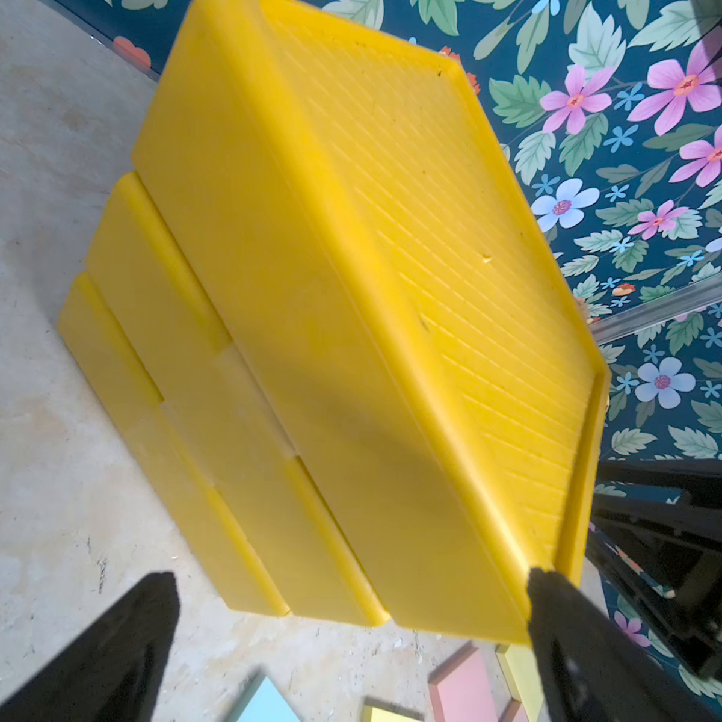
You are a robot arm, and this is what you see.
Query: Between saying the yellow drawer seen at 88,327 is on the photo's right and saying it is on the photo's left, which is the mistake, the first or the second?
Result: the first
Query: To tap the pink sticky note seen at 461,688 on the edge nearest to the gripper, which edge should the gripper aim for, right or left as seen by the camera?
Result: left
